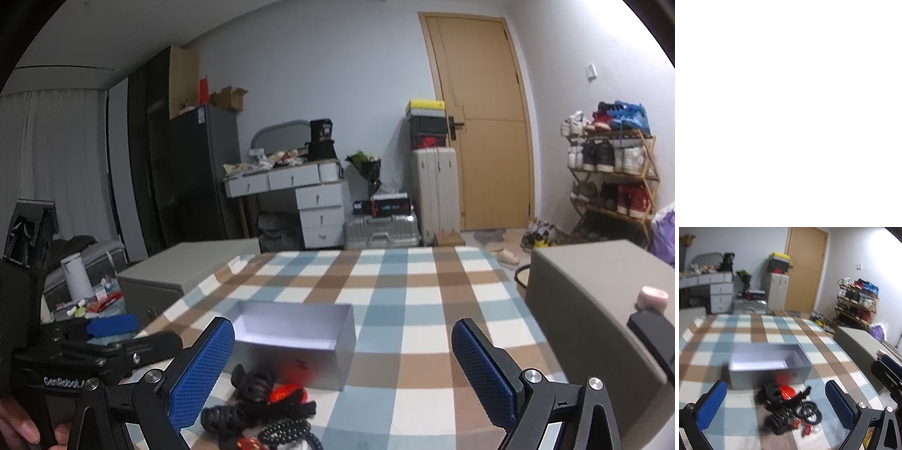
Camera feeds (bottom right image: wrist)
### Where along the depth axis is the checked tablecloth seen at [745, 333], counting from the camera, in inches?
approximately 17.8 inches

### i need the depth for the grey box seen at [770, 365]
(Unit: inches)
approximately 12.6 inches

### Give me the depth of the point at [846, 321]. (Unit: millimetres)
approximately 1665 millimetres

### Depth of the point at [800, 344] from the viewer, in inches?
approximately 18.2 inches

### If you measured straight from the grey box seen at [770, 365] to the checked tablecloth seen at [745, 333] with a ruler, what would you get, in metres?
approximately 0.207 metres

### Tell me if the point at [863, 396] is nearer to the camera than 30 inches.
yes

